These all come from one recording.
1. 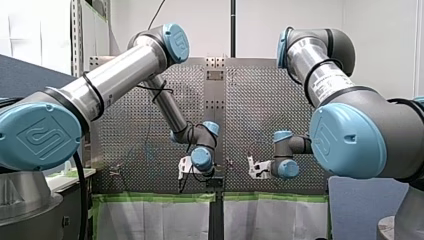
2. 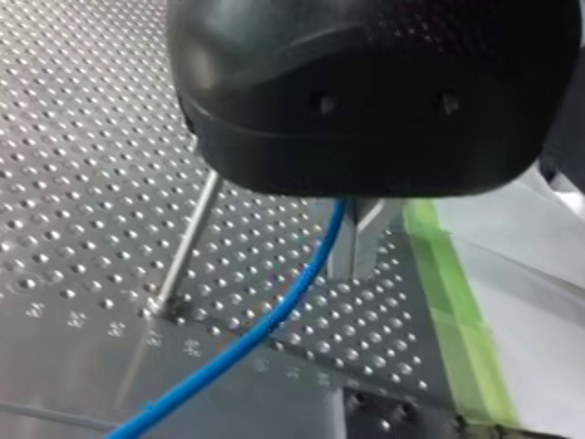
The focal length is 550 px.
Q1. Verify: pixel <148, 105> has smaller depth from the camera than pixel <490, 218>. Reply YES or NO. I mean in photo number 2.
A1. YES.

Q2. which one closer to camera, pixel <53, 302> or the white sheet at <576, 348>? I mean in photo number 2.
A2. pixel <53, 302>

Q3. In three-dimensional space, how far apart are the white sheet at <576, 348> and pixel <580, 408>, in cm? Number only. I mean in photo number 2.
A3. 7.7

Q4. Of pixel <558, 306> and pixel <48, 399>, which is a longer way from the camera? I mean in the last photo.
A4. pixel <558, 306>

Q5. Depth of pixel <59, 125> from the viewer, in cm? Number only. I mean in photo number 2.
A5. 40.7

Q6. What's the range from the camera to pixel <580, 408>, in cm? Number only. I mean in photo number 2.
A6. 40.4

